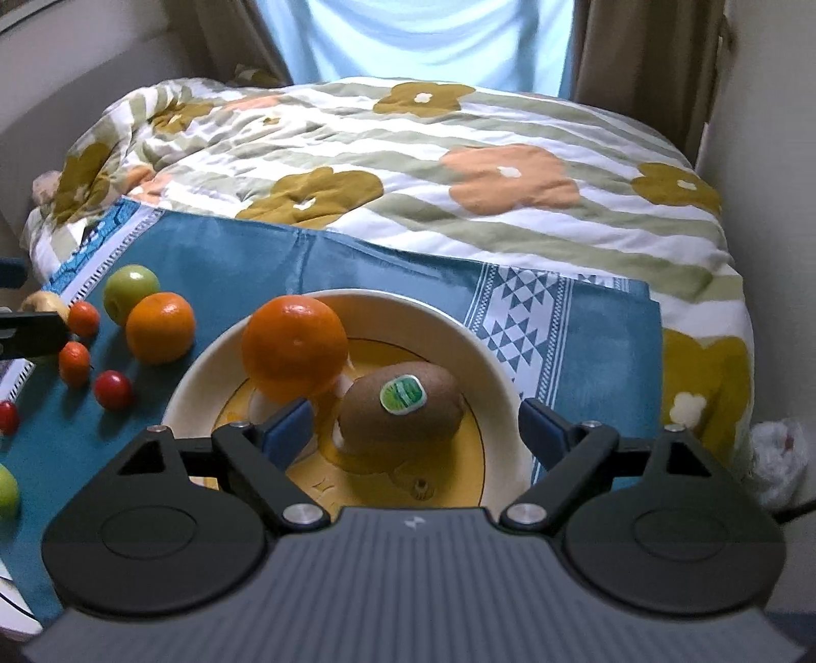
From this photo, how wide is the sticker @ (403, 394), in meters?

about 0.02 m

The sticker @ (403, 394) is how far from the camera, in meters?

about 0.18 m

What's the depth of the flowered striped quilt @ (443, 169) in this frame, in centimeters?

about 72 cm

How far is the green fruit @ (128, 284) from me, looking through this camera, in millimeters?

about 246 mm

